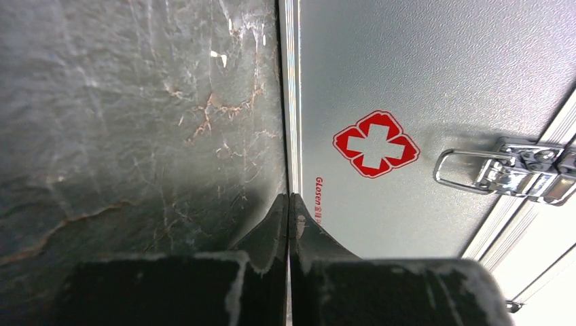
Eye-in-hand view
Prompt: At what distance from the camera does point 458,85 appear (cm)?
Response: 11.2 cm

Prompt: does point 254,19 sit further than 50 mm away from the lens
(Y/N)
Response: Y

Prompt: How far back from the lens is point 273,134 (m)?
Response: 0.141 m

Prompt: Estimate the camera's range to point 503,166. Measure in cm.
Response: 12.1 cm

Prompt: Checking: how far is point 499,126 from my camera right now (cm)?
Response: 11.7 cm

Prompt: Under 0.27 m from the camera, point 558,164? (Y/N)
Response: Y

